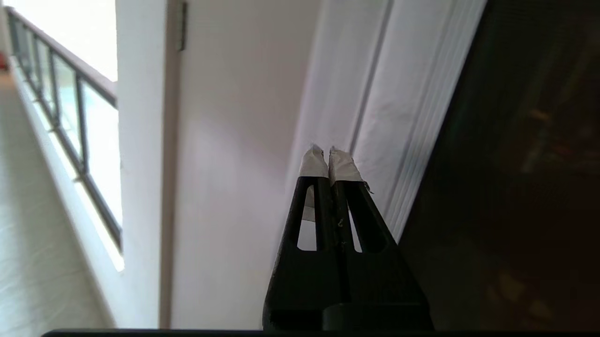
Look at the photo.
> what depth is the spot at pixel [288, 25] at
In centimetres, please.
44.8
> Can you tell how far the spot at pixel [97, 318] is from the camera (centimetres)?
167.6
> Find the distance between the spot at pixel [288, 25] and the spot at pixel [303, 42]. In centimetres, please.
4.6
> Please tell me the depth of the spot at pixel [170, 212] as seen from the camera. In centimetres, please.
88.1
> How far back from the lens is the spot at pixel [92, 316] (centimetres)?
168.5
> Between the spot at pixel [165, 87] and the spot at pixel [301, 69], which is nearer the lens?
spot at pixel [301, 69]
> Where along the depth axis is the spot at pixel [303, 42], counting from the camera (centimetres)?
42.7
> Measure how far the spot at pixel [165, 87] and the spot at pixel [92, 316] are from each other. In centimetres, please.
162.8
